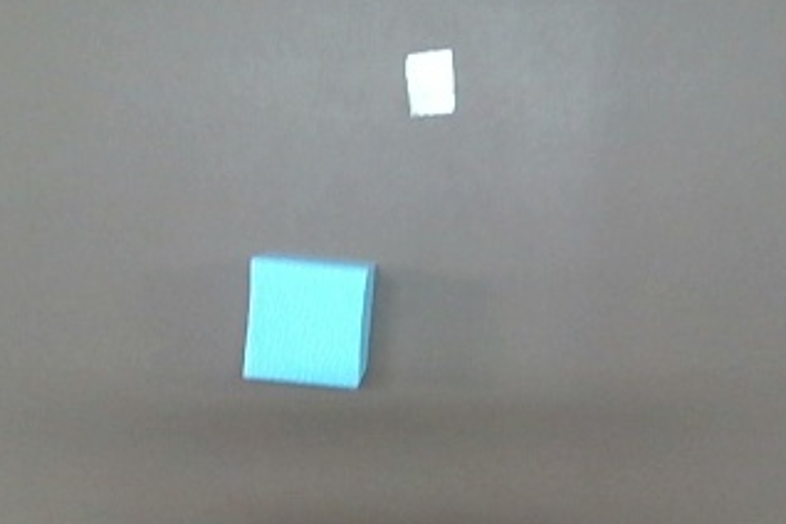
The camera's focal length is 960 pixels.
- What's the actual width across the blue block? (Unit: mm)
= 61
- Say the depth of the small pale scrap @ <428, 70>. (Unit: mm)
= 518
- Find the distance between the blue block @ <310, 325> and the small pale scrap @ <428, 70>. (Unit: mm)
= 156
